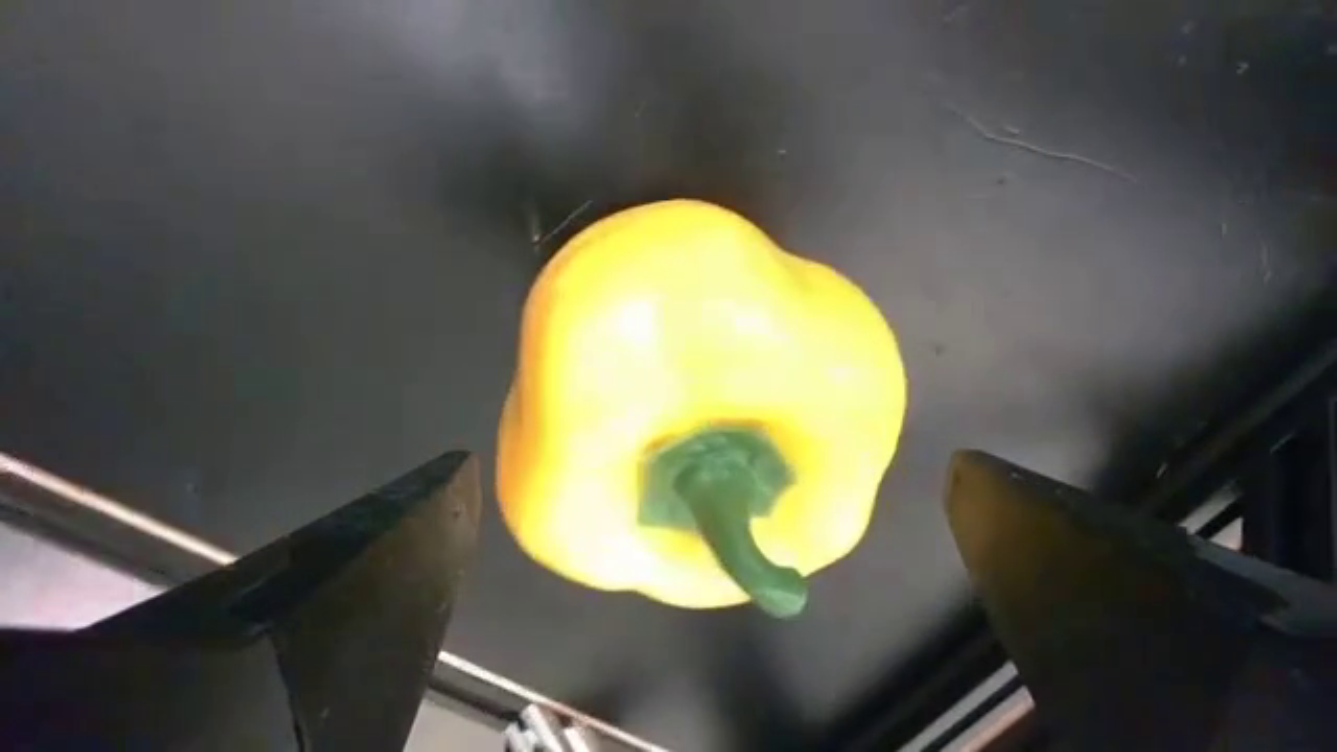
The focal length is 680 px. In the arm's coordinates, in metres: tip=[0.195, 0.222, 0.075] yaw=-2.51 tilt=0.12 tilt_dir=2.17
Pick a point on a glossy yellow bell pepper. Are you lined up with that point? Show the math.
Glossy yellow bell pepper: at (700, 397)
Going straight down, the gripper lands at: (730, 486)
Offset right in the image ≈ -0.005 m
Offset up in the image ≈ 0.012 m
Image right, in the arm's axes = (cos(yaw), sin(yaw)) = (cos(-2.51), sin(-2.51)) = (-0.807, -0.590)
Image up, in the arm's axes = (-sin(yaw), cos(yaw)) = (0.590, -0.807)
Move = offset right · image right + offset up · image up = -0.005 · (-0.807, -0.590) + 0.012 · (0.590, -0.807) = (0.011, -0.007) m
Goal = tip + move = (0.195, 0.222) + (0.011, -0.007) = (0.206, 0.215) m
Length of the move = √(0.011² + (-0.007)²) = 0.013 m
Lined up (within 0.02 m)? 0.013 < 0.02, so yes
